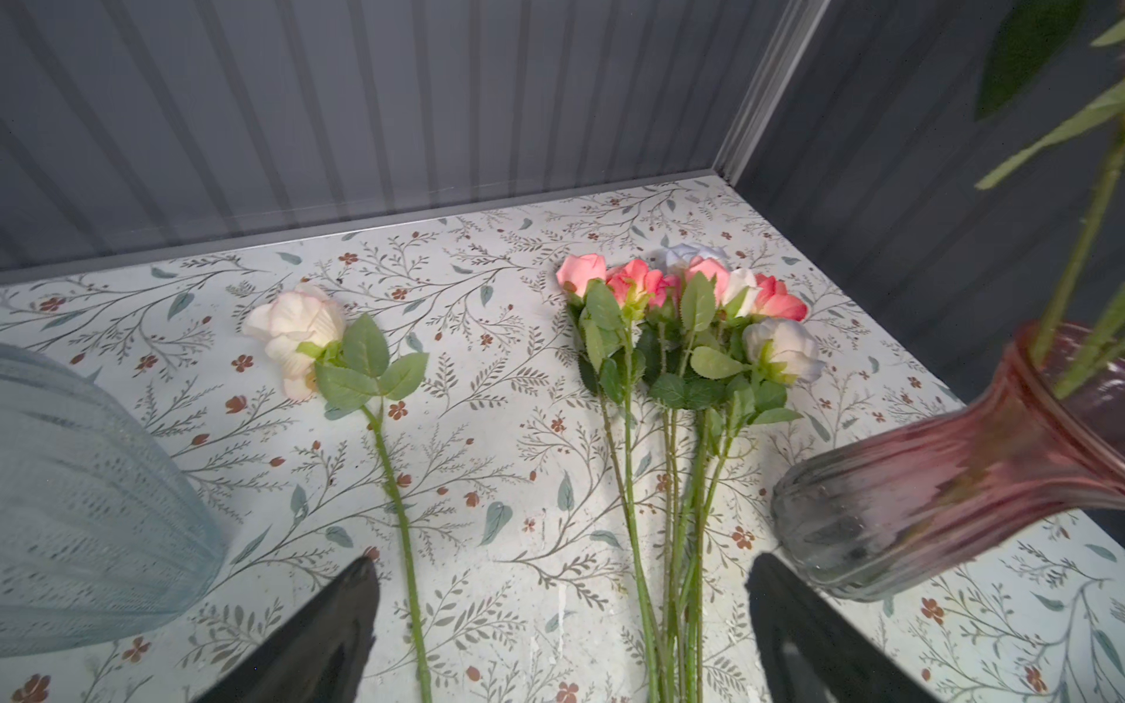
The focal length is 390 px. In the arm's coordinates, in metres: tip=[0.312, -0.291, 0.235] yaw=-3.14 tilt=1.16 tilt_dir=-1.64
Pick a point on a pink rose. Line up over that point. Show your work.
Pink rose: pixel (580, 269)
Where the gripper would land: (506, 658)
Gap right in the picture: about 0.051 m
Gap up in the picture: about 0.316 m
Picture right, in the arm's axes = (cos(yaw), sin(yaw)) = (cos(-3.14), sin(-3.14)) = (-1.000, -0.002)
Picture up, in the arm's axes = (-sin(yaw), cos(yaw)) = (0.002, -1.000)
Move = gap right * picture right + gap up * picture up = 0.051 * (-1.000, -0.002) + 0.316 * (0.002, -1.000) = (-0.050, -0.316) m
Target = tip + move = (0.312, -0.291) + (-0.050, -0.316) = (0.262, -0.607) m
Distance to move = sqrt((-0.050)^2 + (-0.316)^2) = 0.320 m
Lined up to begin with (within 0.02 m)? 0.320 >= 0.02, so no
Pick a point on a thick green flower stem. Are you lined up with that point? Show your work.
Thick green flower stem: pixel (377, 418)
Where the gripper would land: (506, 658)
Gap right in the picture: about -0.123 m
Gap up in the picture: about 0.153 m
Picture right, in the arm's axes = (cos(yaw), sin(yaw)) = (cos(-3.14), sin(-3.14)) = (-1.000, -0.002)
Picture up, in the arm's axes = (-sin(yaw), cos(yaw)) = (0.002, -1.000)
Move = gap right * picture right + gap up * picture up = -0.123 * (-1.000, -0.002) + 0.153 * (0.002, -1.000) = (0.123, -0.153) m
Target = tip + move = (0.312, -0.291) + (0.123, -0.153) = (0.435, -0.444) m
Distance to move = sqrt(0.123^2 + (-0.153)^2) = 0.196 m
Lined up (within 0.02 m)? 0.196 >= 0.02, so no
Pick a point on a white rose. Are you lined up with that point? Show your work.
White rose: pixel (302, 316)
Where the gripper would land: (506, 658)
Gap right in the picture: about -0.188 m
Gap up in the picture: about 0.208 m
Picture right, in the arm's axes = (cos(yaw), sin(yaw)) = (cos(-3.14), sin(-3.14)) = (-1.000, -0.002)
Picture up, in the arm's axes = (-sin(yaw), cos(yaw)) = (0.002, -1.000)
Move = gap right * picture right + gap up * picture up = -0.188 * (-1.000, -0.002) + 0.208 * (0.002, -1.000) = (0.188, -0.208) m
Target = tip + move = (0.312, -0.291) + (0.188, -0.208) = (0.500, -0.499) m
Distance to move = sqrt(0.188^2 + (-0.208)^2) = 0.280 m
Lined up (within 0.02 m)? 0.280 >= 0.02, so no
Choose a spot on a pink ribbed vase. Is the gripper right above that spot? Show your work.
Pink ribbed vase: pixel (896, 506)
Where the gripper would land: (506, 658)
Gap right in the picture: about 0.232 m
Gap up in the picture: about 0.065 m
Picture right, in the arm's axes = (cos(yaw), sin(yaw)) = (cos(-3.14), sin(-3.14)) = (-1.000, -0.002)
Picture up, in the arm's axes = (-sin(yaw), cos(yaw)) = (0.002, -1.000)
Move = gap right * picture right + gap up * picture up = 0.232 * (-1.000, -0.002) + 0.065 * (0.002, -1.000) = (-0.232, -0.065) m
Target = tip + move = (0.312, -0.291) + (-0.232, -0.065) = (0.080, -0.356) m
Distance to move = sqrt((-0.232)^2 + (-0.065)^2) = 0.241 m
Lined up (within 0.02 m)? 0.241 >= 0.02, so no
